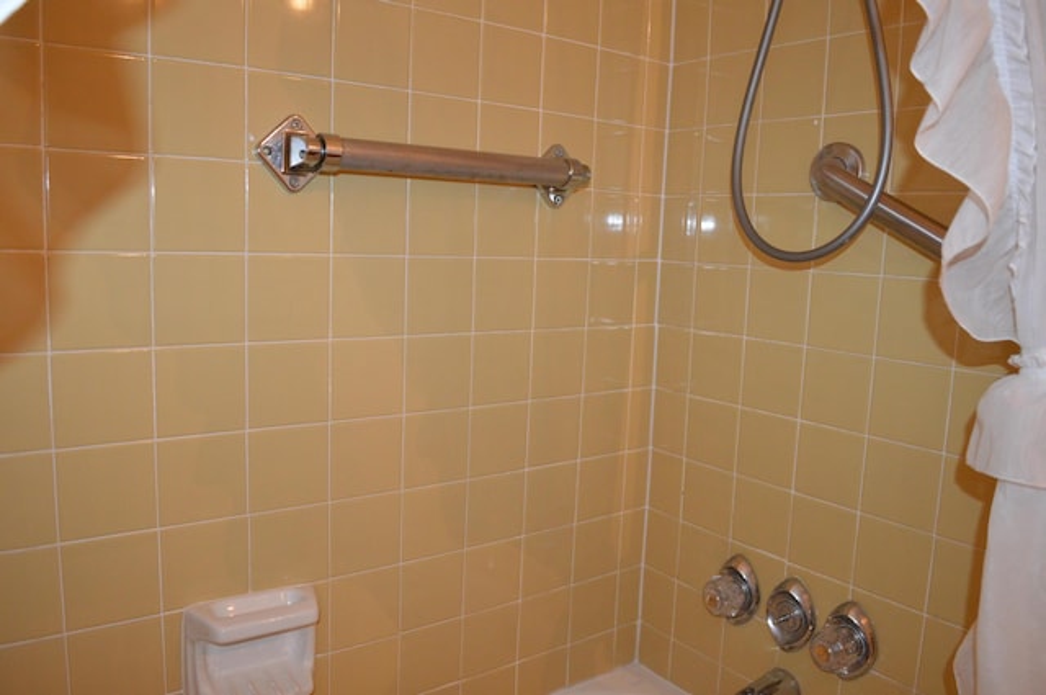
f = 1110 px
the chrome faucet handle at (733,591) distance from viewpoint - 1505 millimeters
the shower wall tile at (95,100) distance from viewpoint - 1170 millimeters
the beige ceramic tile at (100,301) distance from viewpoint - 1196 millimeters
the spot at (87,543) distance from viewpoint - 1220 millimeters
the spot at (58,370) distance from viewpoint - 1184 millimeters
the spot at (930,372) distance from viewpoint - 1298 millimeters
